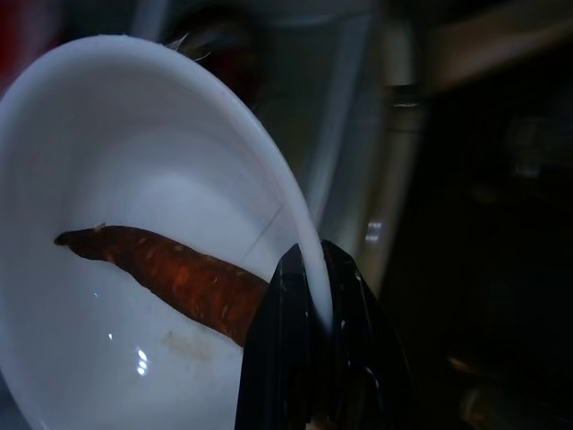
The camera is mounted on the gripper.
Prompt: Please verify whether the lens is less than 60 millimeters from the spot at pixel (142, 376).
[A] No
[B] Yes
Response: A

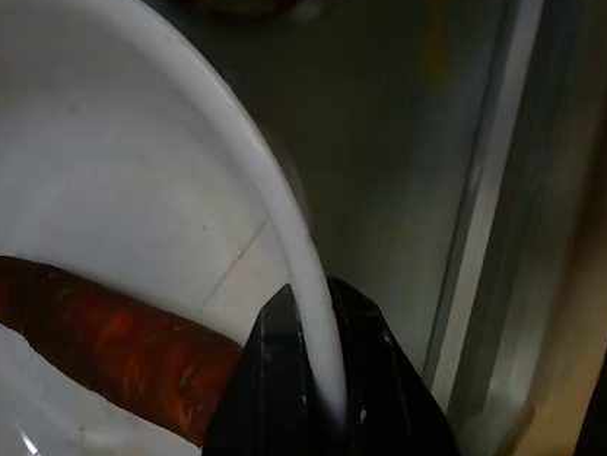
Prompt: Please verify whether the lens is less than 67 millimeters from the spot at pixel (88, 352).
[A] Yes
[B] No
Response: B

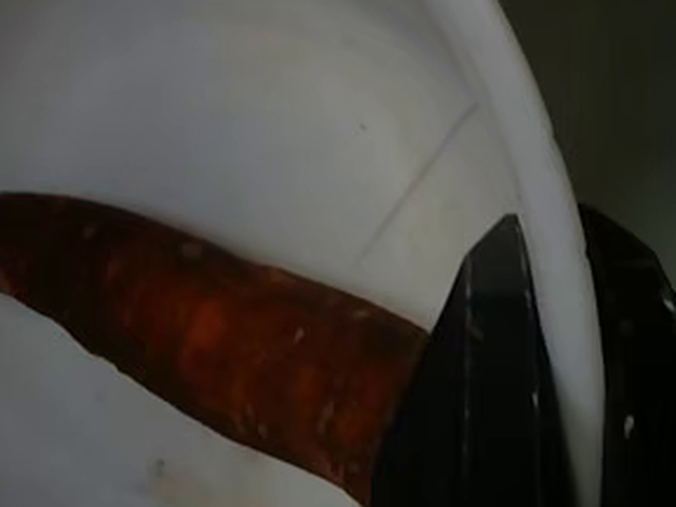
Prompt: Please verify whether the lens is less than 200 millimeters from the spot at pixel (156, 348).
[A] No
[B] Yes
Response: B

